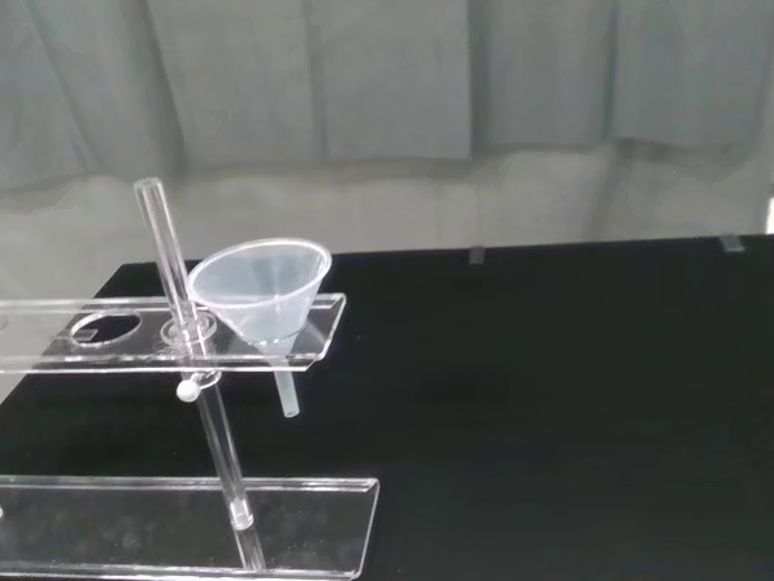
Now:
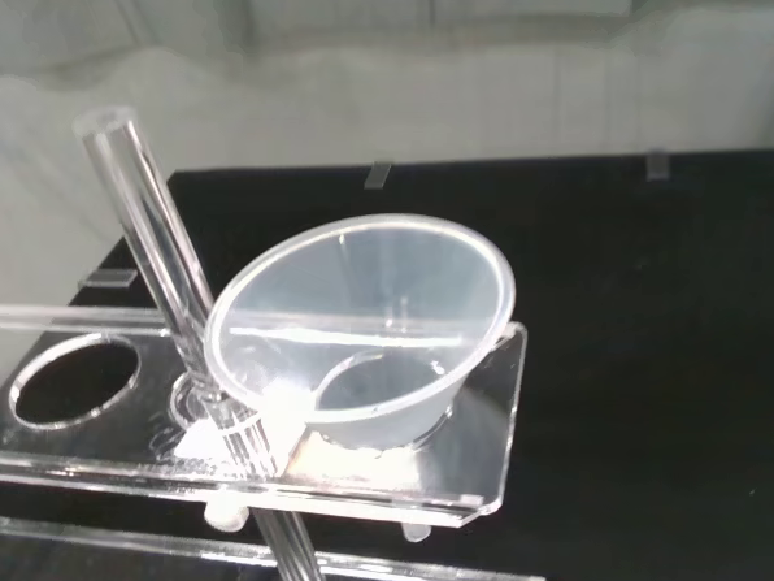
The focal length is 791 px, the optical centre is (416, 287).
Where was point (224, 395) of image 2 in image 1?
[189, 327]
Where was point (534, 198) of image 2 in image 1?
[392, 278]
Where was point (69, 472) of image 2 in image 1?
[106, 365]
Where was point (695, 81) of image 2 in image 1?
[517, 206]
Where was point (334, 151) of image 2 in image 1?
hidden
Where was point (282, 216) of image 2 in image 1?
hidden
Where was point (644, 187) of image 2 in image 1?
[467, 268]
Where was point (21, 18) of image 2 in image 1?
out of view
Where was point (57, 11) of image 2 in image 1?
[26, 145]
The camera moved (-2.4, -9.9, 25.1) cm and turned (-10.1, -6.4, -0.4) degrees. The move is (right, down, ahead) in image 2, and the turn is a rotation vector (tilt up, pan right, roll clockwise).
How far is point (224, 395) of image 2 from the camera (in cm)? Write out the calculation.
In image 1: (189, 327)
Lens distortion: small
Without the rotation = (189, 327) rotated by (10.1, 6.4, 0.4) degrees = (281, 186)
Parallax in y = 186 - 395 = -209 px
Pixels from centre = 186 - 287 = -101 px
Depth = (focal length * move down - pixels from centre * move ahead) / parallax = (791 * (-9.9) - (-101) * 25.1) / (-209) = (-7830.9 - (-2535.1)) / (-209) = -5295.8 / (-209) = 25.3 cm
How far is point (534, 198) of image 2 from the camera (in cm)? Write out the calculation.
In image 1: (392, 278)
Lens distortion: small
Without the rotation = (392, 278) rotated by (10.1, 6.4, 0.4) degrees = (482, 137)
Parallax in y = 137 - 198 = -61 px
Pixels from centre = 137 - 287 = -150 px
Depth = (focal length * move down - pixels from centre * move ahead) / parallax = (791 * (-9.9) - (-150) * 25.1) / (-61) = (-7830.9 - (-3765)) / (-61) = -4065.9 / (-61) = 66.7 cm
